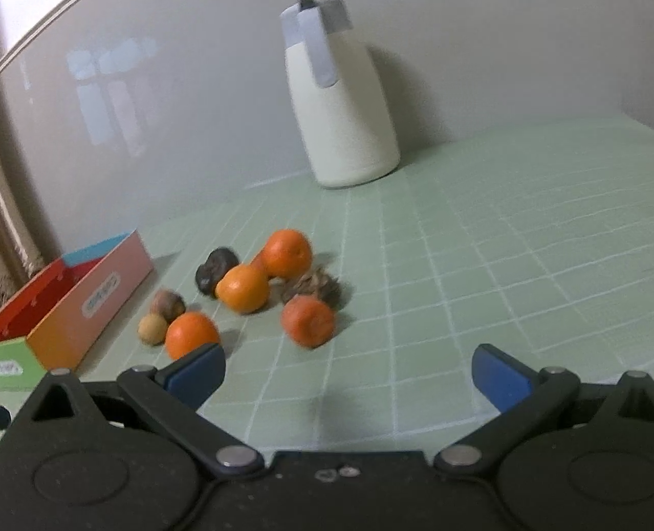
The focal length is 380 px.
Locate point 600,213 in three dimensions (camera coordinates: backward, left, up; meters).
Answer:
(-0.262, -0.233, 0.044)

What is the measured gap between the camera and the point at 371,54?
54.4 cm

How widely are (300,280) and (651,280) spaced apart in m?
0.243

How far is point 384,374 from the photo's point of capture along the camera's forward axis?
20.2cm

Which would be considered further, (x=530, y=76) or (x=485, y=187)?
(x=530, y=76)

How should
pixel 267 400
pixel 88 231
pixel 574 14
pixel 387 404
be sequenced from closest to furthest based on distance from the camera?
pixel 387 404 → pixel 267 400 → pixel 574 14 → pixel 88 231

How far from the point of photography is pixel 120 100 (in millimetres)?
622

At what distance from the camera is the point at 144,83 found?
1.979ft

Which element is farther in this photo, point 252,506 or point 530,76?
point 530,76

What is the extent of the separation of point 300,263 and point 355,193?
20.4cm

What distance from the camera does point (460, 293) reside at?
0.792 feet

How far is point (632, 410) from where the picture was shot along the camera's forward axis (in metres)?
0.064

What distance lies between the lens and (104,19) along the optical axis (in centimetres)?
54.2

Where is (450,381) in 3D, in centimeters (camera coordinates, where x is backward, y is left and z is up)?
(-18.0, -6.2, -6.0)

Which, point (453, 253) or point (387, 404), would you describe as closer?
point (387, 404)

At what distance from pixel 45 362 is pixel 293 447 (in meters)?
0.256

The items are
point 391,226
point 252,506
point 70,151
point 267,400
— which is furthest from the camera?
point 70,151

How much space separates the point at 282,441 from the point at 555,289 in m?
0.184

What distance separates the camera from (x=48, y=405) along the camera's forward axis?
6.8cm

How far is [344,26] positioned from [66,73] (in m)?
0.615

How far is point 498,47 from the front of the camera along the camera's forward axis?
50.4 cm

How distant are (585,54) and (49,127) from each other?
3.637 feet

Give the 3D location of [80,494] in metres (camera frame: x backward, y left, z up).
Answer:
(-0.041, 0.038, -0.035)
